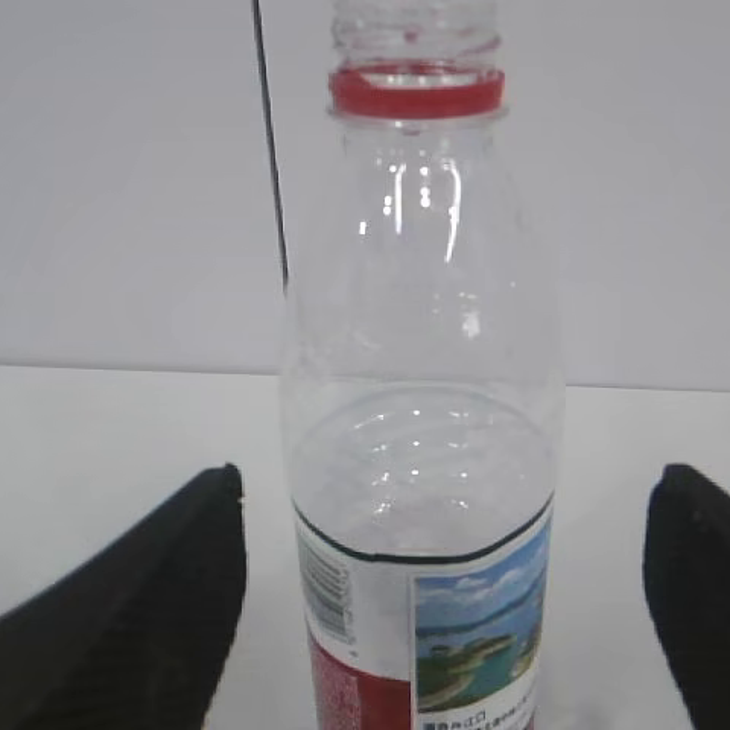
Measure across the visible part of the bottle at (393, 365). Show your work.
True size ≈ 16.6 cm
Edge pixels: (283, 365), (558, 365)
Size in the image = 558 - 283 = 275 px
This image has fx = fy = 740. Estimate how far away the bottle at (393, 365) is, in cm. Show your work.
Distance from the camera = focal length · true size / size in the image = 740 · 16.6 / 275 = 44.7 cm
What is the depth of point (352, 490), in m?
0.151
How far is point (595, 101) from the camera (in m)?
0.367
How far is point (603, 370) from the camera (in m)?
0.440
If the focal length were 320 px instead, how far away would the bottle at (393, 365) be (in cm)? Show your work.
Distance from the camera = focal length · true size / size in the image = 320 · 16.6 / 275 = 19.3 cm
